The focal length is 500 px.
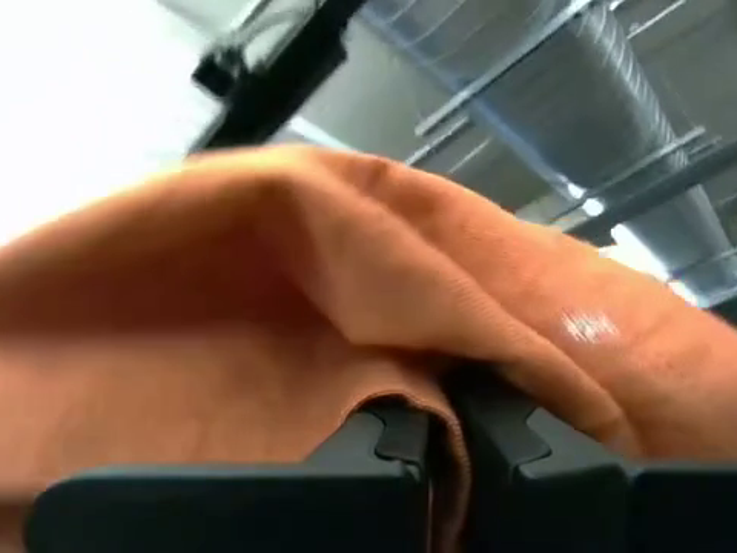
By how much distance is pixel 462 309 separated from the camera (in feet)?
0.28

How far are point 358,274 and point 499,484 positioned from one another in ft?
0.14

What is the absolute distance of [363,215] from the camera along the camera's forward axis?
0.09 m

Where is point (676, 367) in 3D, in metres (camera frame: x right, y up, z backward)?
(0.056, -0.016, -0.087)

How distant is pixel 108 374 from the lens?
0.325ft

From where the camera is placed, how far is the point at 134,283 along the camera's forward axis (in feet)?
0.33

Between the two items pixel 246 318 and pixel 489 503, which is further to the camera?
pixel 246 318

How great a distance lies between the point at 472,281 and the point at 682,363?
0.134 feet

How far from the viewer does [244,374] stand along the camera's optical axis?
10.0cm

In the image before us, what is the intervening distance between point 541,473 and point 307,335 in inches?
2.28

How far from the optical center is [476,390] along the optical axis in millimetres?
78

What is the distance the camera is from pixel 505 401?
0.243 ft

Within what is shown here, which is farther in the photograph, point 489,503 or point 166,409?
point 166,409

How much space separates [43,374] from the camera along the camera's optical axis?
0.322ft

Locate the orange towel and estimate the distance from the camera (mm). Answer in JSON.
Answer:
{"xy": [416, 361], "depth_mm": 89}

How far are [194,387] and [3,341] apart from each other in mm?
39

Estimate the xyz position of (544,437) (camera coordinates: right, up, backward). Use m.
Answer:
(0.023, -0.021, -0.063)
